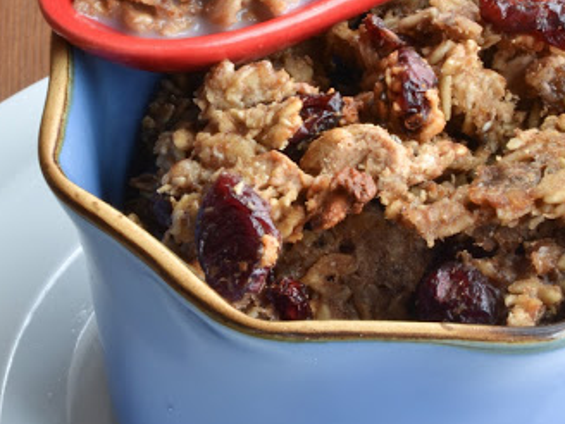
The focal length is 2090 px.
Edge to edge, the dried cranberry @ (235, 236) spans 1.1 centimeters.
The estimate for the length of the dried cranberry @ (235, 236) is 1.7 centimeters.
